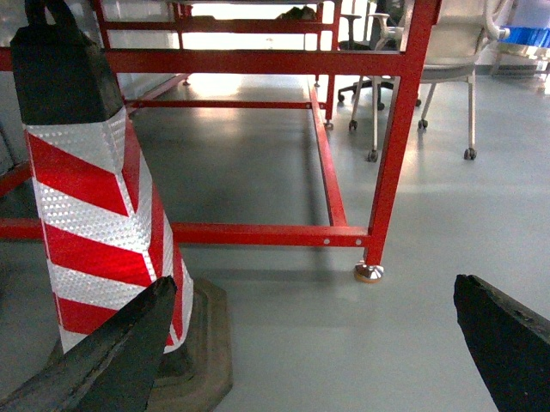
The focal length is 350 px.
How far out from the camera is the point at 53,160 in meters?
0.461

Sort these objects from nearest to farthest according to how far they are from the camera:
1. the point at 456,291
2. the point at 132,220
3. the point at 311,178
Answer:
the point at 456,291 → the point at 132,220 → the point at 311,178

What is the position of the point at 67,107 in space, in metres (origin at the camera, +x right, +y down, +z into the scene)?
(-0.274, -0.135, 0.439)

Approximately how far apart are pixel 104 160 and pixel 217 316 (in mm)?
461

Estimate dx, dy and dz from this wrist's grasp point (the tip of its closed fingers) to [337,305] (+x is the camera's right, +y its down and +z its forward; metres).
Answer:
(0.131, 0.211, 0.759)

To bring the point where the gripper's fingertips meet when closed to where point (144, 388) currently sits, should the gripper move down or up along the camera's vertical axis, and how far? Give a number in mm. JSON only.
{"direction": "down", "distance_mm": 20}

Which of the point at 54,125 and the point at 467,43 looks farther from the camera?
the point at 467,43

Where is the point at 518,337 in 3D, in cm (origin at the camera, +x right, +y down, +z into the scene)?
(5.3, 2.8, 7.6)

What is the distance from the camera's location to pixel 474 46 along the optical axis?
5.083 ft

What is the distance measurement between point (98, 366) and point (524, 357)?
0.291 ft

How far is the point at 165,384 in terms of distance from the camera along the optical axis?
64.6 cm

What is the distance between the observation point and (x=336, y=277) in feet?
3.106

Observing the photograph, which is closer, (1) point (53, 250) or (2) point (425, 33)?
(1) point (53, 250)

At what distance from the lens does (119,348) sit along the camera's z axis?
72 millimetres

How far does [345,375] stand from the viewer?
2.298ft

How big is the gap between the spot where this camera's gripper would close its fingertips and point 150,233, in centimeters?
51.7

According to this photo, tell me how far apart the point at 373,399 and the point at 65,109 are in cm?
70.6

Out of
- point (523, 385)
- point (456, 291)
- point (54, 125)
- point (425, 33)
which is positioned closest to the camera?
point (523, 385)

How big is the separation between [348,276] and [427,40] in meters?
0.596

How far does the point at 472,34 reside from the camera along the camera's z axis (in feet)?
4.988

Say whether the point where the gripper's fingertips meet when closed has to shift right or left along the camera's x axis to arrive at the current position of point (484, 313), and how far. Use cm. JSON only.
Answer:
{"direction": "right", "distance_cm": 4.2}

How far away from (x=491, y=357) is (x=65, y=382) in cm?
9.4

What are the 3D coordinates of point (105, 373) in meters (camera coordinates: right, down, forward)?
(-0.035, 0.032, 0.067)

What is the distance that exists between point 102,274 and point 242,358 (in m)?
0.347

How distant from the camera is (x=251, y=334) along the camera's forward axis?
78.4cm

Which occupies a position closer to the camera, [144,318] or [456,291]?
[144,318]

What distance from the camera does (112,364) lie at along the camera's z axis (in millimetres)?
69
